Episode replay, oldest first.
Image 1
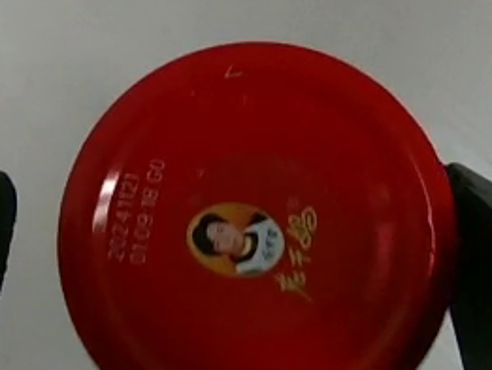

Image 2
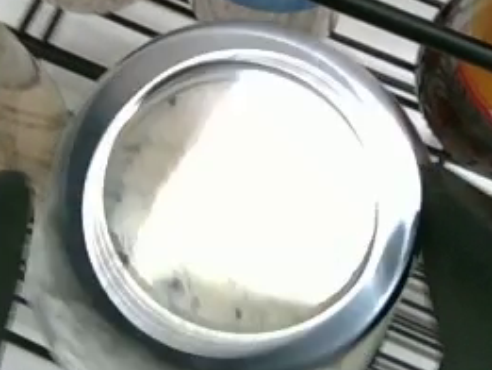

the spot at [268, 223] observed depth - 5 inches
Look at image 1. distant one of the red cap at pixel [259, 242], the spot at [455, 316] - the spot at [455, 316]
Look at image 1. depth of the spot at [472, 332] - 5 inches
